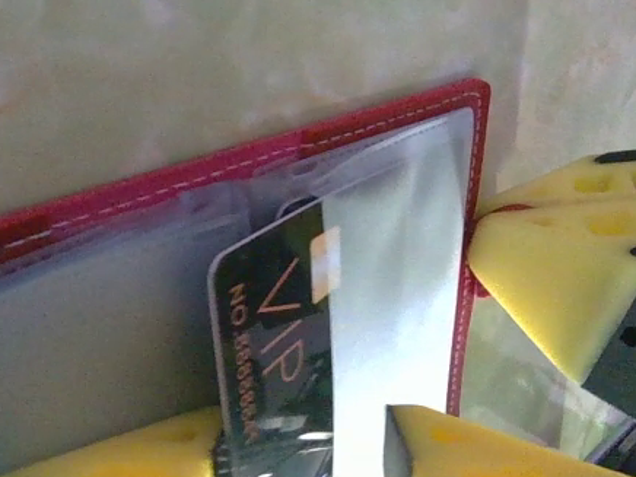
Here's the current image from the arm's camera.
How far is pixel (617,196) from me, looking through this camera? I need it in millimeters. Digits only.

136

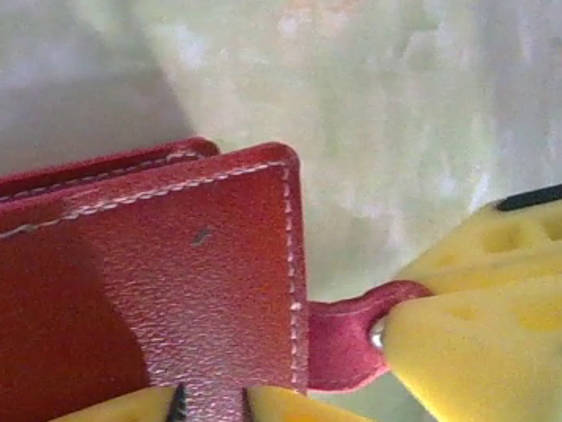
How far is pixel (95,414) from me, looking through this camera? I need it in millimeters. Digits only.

78

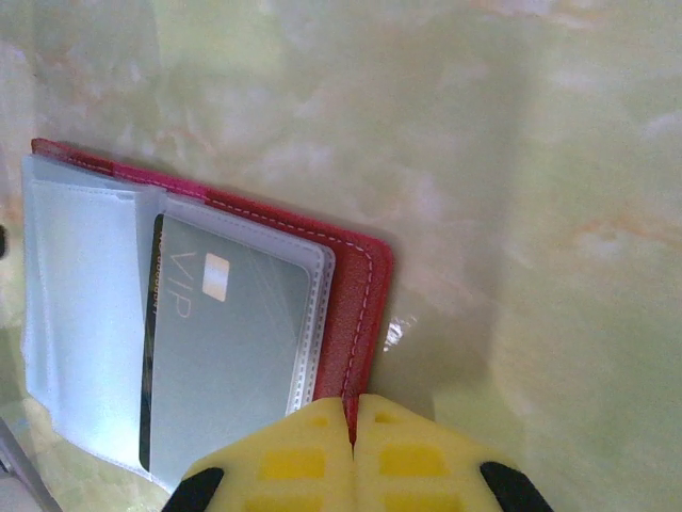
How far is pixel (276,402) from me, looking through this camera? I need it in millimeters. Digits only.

101

